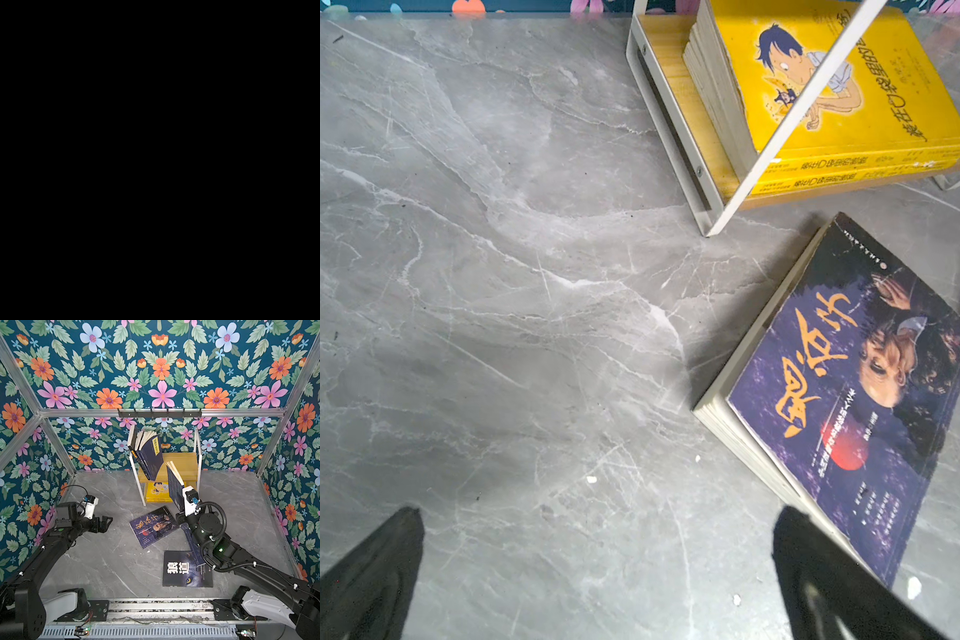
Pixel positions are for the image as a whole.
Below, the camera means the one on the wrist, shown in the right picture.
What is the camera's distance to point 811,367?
9.94 inches

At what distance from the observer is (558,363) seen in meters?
0.233

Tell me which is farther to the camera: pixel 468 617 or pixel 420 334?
pixel 420 334

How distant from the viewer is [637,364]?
0.248m

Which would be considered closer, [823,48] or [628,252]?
[628,252]

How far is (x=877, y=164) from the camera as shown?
0.305 m

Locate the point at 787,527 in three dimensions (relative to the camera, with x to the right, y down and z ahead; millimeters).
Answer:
(36, 48, 92)

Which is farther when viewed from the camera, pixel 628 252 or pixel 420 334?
pixel 628 252

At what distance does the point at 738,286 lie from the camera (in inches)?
11.61

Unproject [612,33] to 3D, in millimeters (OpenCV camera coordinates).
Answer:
(-31, -277, 372)

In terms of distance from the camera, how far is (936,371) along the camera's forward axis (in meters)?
0.295

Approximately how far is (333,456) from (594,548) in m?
0.154

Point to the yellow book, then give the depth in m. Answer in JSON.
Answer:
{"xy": [896, 100], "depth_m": 0.322}

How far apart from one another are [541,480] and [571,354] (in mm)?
75

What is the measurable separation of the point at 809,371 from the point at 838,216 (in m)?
0.141

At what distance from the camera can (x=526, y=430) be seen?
213 mm

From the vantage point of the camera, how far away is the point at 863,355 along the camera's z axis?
276mm

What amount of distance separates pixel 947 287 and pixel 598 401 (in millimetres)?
333
